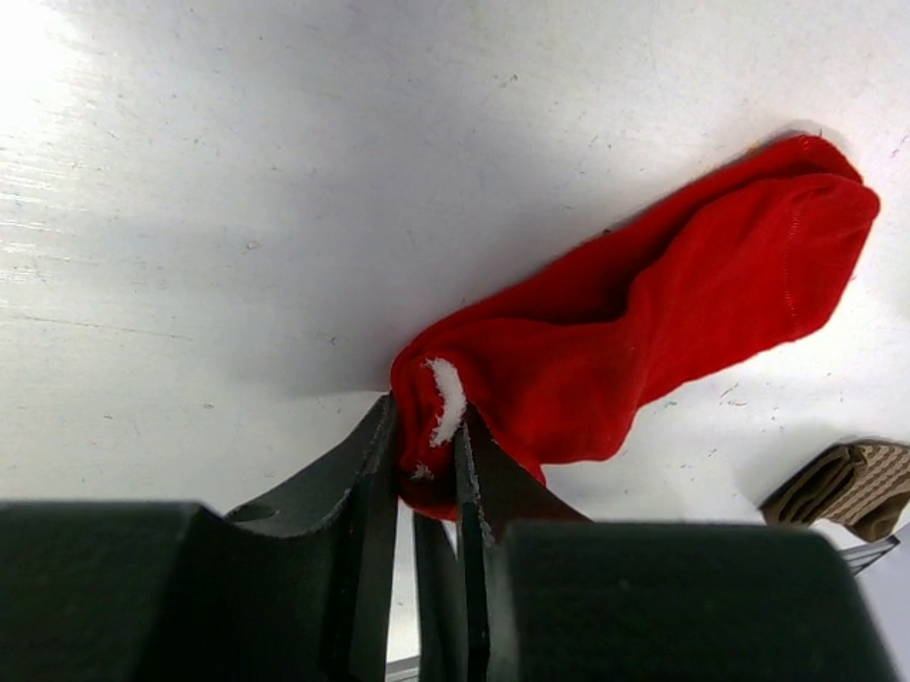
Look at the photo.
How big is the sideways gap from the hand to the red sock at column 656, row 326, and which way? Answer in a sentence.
To be in line with the red sock at column 656, row 326, the fingertips should slide 2.4 inches right.

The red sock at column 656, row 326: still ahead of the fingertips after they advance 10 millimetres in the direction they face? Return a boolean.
True

